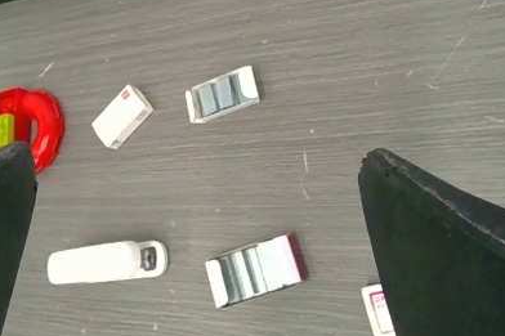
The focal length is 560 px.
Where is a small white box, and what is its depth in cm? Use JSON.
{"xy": [128, 110], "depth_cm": 51.6}
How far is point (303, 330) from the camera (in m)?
0.41
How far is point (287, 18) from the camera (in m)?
0.48
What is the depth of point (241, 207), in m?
0.46
